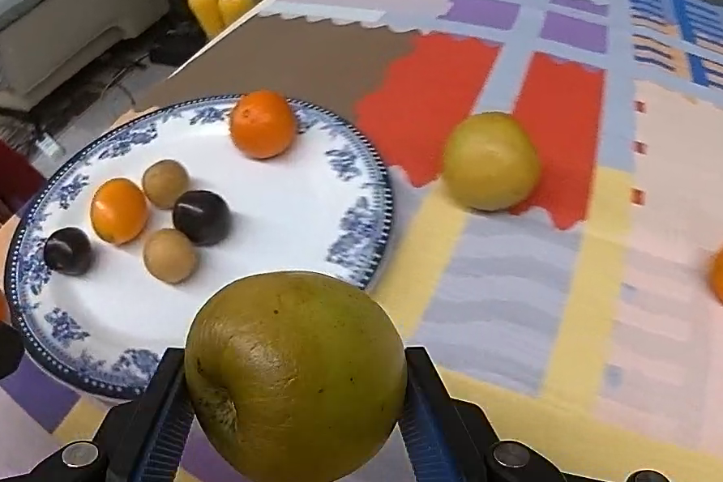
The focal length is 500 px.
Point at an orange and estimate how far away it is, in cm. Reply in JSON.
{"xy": [262, 121], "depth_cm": 27.6}
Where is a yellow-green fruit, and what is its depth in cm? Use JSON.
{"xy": [293, 360], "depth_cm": 8.9}
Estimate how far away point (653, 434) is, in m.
0.15
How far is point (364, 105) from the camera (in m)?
0.32
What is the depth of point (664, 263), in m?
0.20
